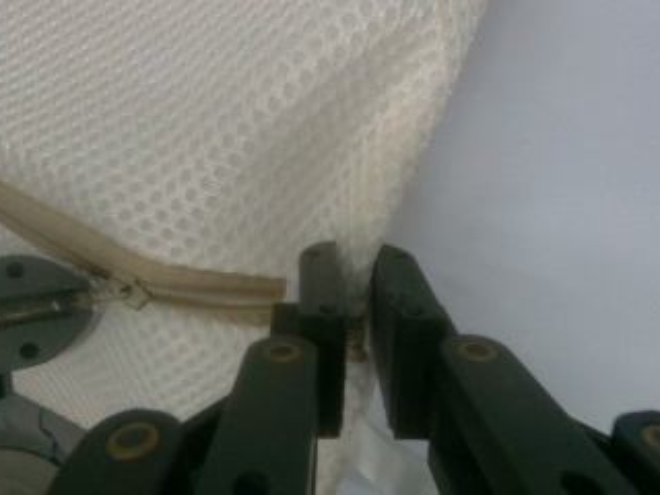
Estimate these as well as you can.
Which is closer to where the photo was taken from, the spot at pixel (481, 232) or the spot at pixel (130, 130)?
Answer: The spot at pixel (130, 130).
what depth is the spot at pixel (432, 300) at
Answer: 0.080m.
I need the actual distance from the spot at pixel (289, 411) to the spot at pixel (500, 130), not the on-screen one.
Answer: 0.128m.
